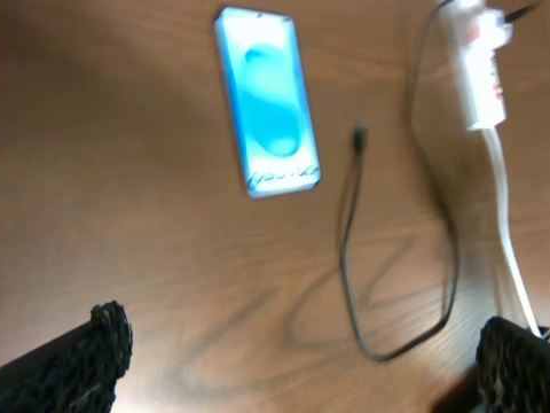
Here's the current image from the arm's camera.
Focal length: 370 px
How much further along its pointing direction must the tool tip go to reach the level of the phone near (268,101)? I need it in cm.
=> 25.8
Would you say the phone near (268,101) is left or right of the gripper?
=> left
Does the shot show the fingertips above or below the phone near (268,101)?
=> below
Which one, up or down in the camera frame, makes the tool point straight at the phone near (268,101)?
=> up
